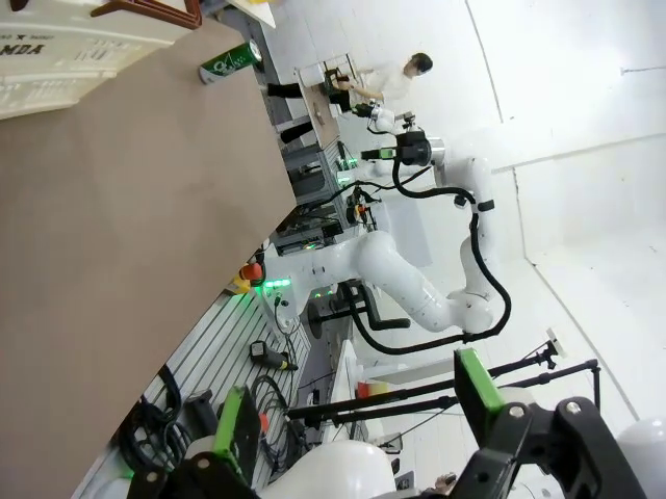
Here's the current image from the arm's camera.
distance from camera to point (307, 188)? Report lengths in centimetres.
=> Around 294.7 cm.
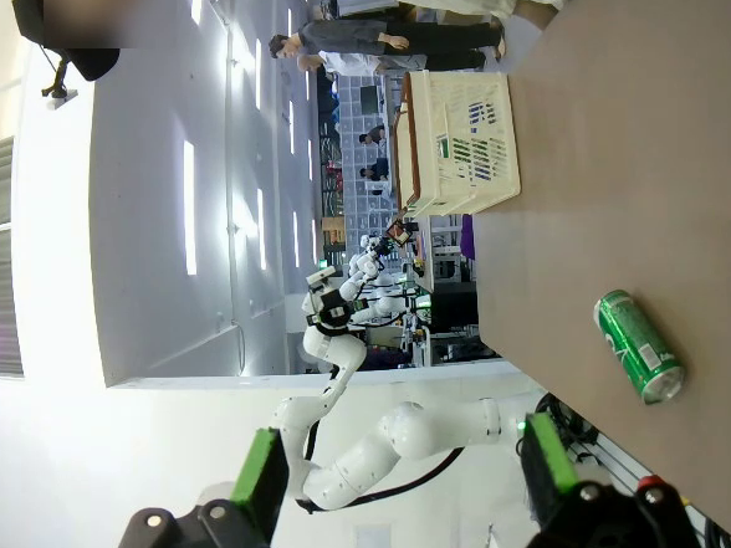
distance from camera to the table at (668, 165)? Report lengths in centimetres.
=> Around 37.3 cm.
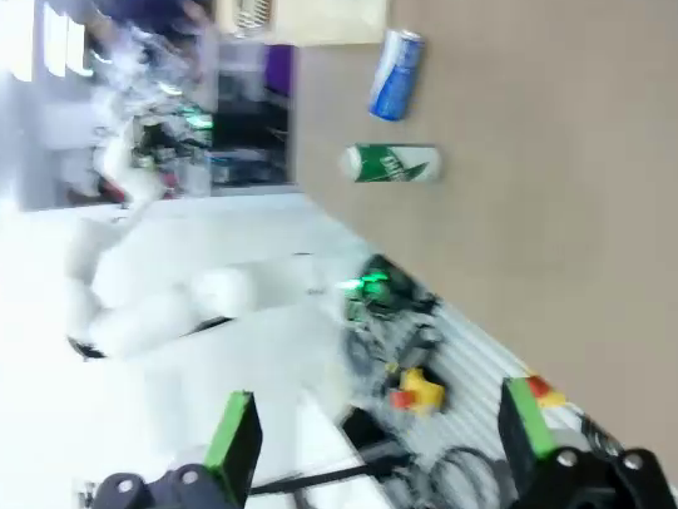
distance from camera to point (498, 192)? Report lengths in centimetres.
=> Around 53.0 cm.
